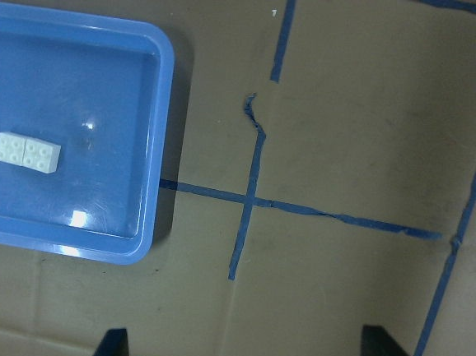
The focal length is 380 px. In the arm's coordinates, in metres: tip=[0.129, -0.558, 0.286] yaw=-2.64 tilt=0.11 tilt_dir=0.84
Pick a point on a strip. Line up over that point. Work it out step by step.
Strip: pixel (456, 242)
Where the gripper would land: (251, 214)
Gap right in the image ≈ 0.229 m
Gap up in the image ≈ -0.031 m
Image right, in the arm's axes = (cos(yaw), sin(yaw)) = (cos(-2.64), sin(-2.64)) = (-0.877, -0.481)
Image up, in the arm's axes = (-sin(yaw), cos(yaw)) = (0.481, -0.877)
Move = gap right · image right + gap up · image up = 0.229 · (-0.877, -0.481) + (-0.031) · (0.481, -0.877) = (-0.216, -0.083) m
New position = tip + move = (0.129, -0.558) + (-0.216, -0.083) = (-0.087, -0.641) m
Length of the move = √((-0.216)² + (-0.083)²) = 0.231 m
Lined up to begin with (within 0.02 m)? 0.231 ≥ 0.02, so no
